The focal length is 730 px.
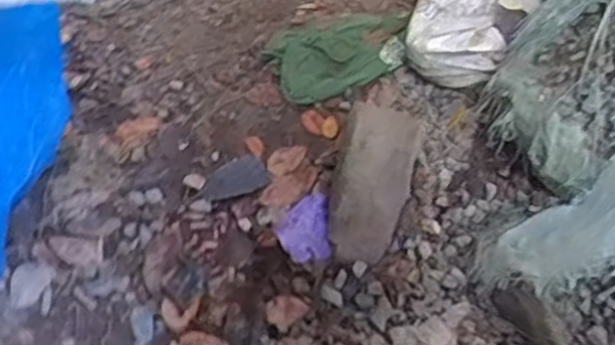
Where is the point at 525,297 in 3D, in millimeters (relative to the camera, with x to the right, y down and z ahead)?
(285, 163, 976)

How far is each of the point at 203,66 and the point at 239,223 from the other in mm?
387

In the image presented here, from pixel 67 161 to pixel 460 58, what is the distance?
2.262ft

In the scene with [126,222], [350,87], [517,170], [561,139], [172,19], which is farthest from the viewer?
[172,19]

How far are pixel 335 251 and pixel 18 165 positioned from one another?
45.9cm

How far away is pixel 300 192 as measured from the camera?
3.913ft

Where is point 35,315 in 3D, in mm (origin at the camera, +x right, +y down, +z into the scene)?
(-411, 215, 1101)

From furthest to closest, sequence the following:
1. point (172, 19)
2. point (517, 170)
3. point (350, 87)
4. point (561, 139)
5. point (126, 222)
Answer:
point (172, 19)
point (350, 87)
point (126, 222)
point (517, 170)
point (561, 139)

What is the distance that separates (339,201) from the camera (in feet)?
3.510

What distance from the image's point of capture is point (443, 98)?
1235 millimetres

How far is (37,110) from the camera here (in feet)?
3.277

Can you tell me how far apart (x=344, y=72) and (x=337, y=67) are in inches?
0.72

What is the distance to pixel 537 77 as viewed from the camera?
103.6cm

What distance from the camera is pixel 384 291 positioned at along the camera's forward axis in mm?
1064

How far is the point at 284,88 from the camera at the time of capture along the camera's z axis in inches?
53.72

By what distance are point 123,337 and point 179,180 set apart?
28.4 centimetres

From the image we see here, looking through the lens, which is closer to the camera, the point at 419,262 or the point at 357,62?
the point at 419,262

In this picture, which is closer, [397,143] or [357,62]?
[397,143]

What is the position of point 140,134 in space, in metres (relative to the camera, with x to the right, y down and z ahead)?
(-0.299, -0.068, 1.298)

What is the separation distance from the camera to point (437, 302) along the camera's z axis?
3.424 ft

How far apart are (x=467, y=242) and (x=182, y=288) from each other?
1.402 ft

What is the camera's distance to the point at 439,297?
1.047 meters

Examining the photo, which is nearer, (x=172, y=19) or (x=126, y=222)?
(x=126, y=222)
